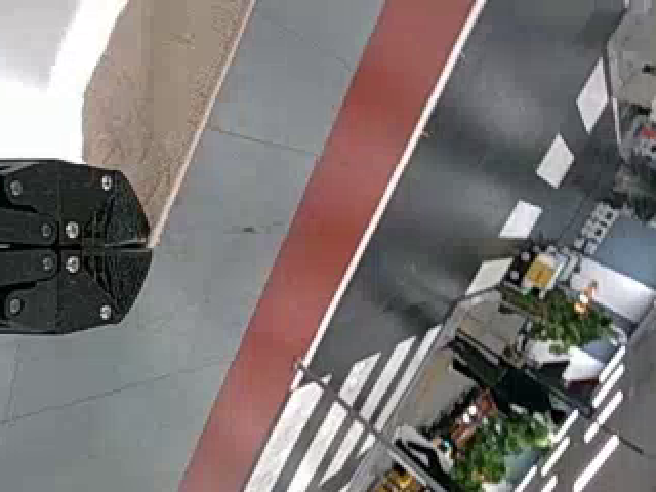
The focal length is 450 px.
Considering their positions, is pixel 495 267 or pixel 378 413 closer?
pixel 378 413

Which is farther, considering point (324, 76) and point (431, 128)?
point (431, 128)

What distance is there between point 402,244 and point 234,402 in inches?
70.27

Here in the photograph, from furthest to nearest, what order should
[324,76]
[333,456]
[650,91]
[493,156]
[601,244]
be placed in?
[601,244], [650,91], [333,456], [493,156], [324,76]

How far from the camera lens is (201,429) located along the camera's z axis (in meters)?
2.659

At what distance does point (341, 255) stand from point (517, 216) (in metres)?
4.391

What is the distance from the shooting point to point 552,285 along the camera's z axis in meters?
8.271

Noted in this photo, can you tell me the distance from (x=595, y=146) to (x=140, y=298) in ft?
28.918

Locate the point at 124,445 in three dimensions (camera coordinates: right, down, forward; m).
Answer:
(-1.023, 1.002, 2.159)

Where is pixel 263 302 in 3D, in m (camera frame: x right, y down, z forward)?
(-0.365, 0.315, 2.478)

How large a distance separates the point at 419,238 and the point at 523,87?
5.262ft

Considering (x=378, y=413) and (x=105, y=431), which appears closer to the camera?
(x=105, y=431)

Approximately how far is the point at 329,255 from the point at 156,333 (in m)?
1.195

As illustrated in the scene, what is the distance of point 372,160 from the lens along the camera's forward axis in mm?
2605

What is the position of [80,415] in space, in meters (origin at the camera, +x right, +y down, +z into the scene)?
(-1.050, 0.719, 1.817)

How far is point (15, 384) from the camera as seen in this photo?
4.917 feet

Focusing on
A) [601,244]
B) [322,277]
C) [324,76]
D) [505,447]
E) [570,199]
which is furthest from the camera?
[601,244]

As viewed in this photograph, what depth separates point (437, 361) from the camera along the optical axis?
7.025 meters

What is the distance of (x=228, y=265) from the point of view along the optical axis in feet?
6.824

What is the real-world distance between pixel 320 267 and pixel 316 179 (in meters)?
0.695

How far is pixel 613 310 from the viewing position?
1289.6 centimetres

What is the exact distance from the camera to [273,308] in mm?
2592

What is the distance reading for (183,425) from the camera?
2.490m
